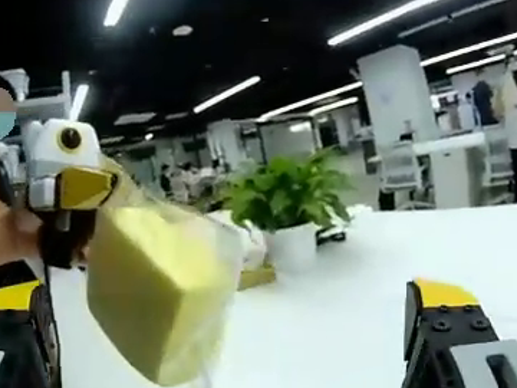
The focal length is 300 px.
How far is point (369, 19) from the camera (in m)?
3.378
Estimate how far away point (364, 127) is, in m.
5.034
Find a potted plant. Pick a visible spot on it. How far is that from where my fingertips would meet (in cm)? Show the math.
Where the fingertips would meet: at (249, 278), depth ≈ 12.8 cm
Potted plant: at (290, 196), depth ≈ 74.6 cm
Ahead = object depth - fingertip depth = 74.6 - 12.8 = 61.8 cm
Right of the fingertips ≈ 15.5 cm
Down from the fingertips ≈ 4.9 cm
Straight-line distance = √(ahead² + right² + down²) = √(61.8² + 15.5² + 4.9²) = 63.9 cm
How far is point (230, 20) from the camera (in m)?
3.453
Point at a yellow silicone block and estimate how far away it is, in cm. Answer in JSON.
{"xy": [160, 285], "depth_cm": 11.4}
